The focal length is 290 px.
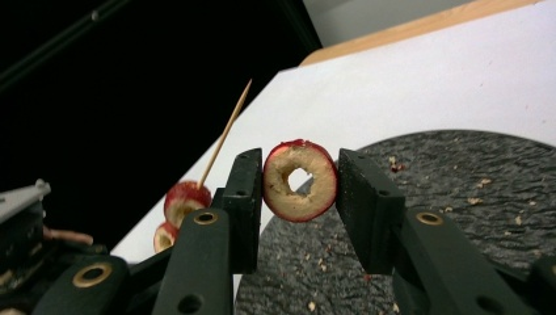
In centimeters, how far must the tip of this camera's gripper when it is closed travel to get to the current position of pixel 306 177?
17.6

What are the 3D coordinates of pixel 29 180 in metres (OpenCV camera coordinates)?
(-0.847, 0.076, 0.967)

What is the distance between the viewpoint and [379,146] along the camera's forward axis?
220 mm

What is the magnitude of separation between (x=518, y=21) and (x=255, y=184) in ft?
1.04

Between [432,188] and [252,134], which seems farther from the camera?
[252,134]

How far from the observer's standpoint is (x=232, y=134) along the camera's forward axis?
51.2 centimetres

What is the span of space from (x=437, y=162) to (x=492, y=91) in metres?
0.09

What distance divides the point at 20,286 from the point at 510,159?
1.080 ft

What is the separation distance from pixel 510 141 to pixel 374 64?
244 mm

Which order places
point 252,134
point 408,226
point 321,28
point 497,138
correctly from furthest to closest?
1. point 321,28
2. point 252,134
3. point 497,138
4. point 408,226

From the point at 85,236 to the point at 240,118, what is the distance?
348mm

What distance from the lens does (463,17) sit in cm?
33.4

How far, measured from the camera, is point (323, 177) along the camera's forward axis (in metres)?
0.10

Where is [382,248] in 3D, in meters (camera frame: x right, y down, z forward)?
(0.029, 0.024, 0.077)

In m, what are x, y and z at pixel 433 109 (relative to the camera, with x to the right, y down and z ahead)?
(0.136, -0.042, 0.246)

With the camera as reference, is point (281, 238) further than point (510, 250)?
Yes

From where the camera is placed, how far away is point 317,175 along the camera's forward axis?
10.2 cm

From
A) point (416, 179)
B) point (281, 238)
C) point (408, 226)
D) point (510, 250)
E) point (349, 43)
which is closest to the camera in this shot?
point (408, 226)

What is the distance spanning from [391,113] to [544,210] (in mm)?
162

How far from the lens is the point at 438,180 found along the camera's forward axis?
178 mm

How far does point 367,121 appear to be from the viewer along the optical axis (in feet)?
0.96

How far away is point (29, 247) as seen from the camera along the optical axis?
0.21m

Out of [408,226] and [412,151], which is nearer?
[408,226]

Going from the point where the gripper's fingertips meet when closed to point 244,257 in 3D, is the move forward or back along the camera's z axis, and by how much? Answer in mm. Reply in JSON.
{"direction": "back", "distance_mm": 34}

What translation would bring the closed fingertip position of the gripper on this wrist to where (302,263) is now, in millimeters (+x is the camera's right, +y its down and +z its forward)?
(9, 65, 87)

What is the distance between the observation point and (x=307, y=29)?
4.683ft

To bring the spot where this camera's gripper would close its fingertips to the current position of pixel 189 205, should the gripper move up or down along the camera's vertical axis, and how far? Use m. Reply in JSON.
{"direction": "down", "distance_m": 0.022}
